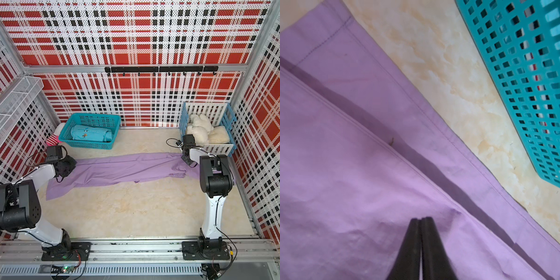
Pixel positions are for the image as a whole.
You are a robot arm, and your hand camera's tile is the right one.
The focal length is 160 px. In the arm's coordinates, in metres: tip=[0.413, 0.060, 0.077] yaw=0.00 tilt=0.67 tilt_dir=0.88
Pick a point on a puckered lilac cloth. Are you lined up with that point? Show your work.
Puckered lilac cloth: at (315, 169)
Where the gripper would land if lowered vertically: (391, 198)
Error right in the image ≈ -0.061 m
Error up in the image ≈ 0.029 m
Image right, in the arm's axes = (cos(yaw), sin(yaw)) = (cos(0.00), sin(0.00)) = (1.000, 0.000)
Image up, in the arm's axes = (-sin(yaw), cos(yaw)) = (0.000, 1.000)
Move = error right × image right + error up × image up = -0.061 × (1.000, 0.000) + 0.029 × (0.000, 1.000) = (-0.061, 0.029) m
New position = tip + move = (0.413, 0.060) + (-0.061, 0.029) = (0.352, 0.089) m
Distance to move = √((-0.061)² + 0.029²) = 0.068 m
Lined up (within 0.02 m)? 0.068 ≥ 0.02, so no
